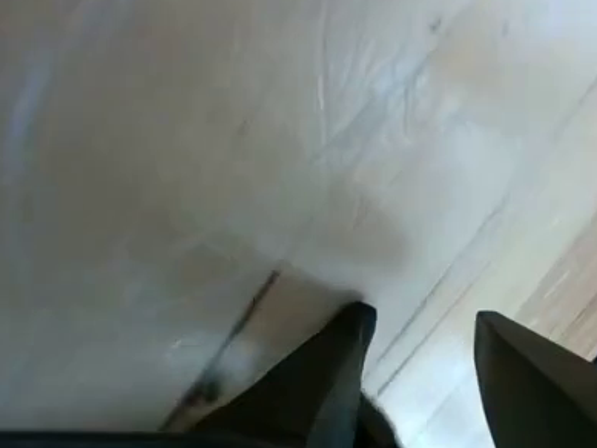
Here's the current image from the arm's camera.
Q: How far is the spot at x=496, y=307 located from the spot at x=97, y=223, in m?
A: 0.111 m
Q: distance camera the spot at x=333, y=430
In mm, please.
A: 73 mm
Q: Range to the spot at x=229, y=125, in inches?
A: 2.8 in
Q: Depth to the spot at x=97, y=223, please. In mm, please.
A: 77 mm
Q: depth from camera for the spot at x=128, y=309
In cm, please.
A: 8.4 cm
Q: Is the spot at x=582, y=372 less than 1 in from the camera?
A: no
